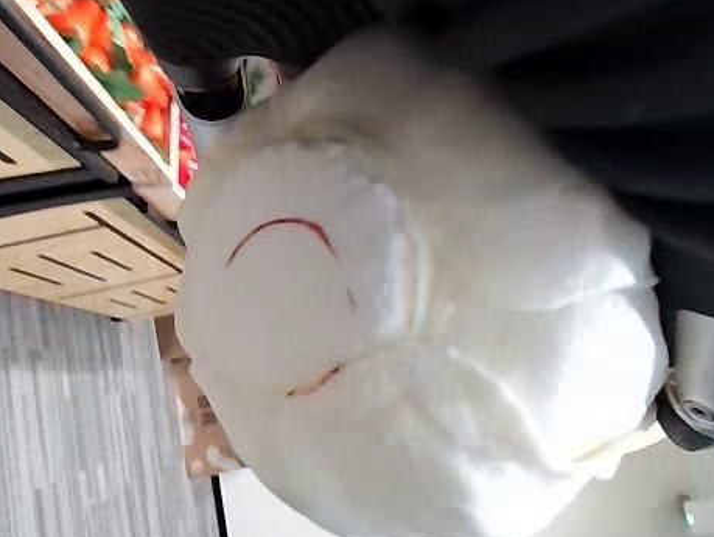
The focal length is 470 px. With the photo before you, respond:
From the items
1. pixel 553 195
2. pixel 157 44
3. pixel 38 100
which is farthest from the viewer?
pixel 38 100

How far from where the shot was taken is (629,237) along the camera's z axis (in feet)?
0.241

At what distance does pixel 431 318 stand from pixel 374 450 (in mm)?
24

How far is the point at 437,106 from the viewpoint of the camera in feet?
0.255

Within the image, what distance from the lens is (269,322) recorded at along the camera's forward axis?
0.274 feet

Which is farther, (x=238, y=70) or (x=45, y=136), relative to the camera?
(x=45, y=136)

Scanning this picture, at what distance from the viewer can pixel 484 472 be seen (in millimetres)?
75

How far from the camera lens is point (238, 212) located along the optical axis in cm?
8.7

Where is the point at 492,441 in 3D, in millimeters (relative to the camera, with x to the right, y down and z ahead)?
(22, 28, 74)

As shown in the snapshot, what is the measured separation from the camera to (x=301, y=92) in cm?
8.8

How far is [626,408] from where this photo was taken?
0.083m

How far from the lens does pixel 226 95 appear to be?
4.47 inches

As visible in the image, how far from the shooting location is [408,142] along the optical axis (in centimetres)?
7.9

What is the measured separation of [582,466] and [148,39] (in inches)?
4.51

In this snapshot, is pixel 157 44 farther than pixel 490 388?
Yes

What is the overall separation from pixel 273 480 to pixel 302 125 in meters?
0.065

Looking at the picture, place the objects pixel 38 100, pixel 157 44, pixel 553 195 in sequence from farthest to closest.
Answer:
1. pixel 38 100
2. pixel 157 44
3. pixel 553 195

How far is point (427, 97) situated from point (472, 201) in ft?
0.062

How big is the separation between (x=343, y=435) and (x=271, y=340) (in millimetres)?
21

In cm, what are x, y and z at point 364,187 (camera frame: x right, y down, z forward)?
(0.1, -1.3, 7.6)

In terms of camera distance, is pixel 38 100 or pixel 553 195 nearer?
pixel 553 195

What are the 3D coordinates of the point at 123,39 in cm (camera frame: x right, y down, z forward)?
(-35.6, -34.6, 78.2)
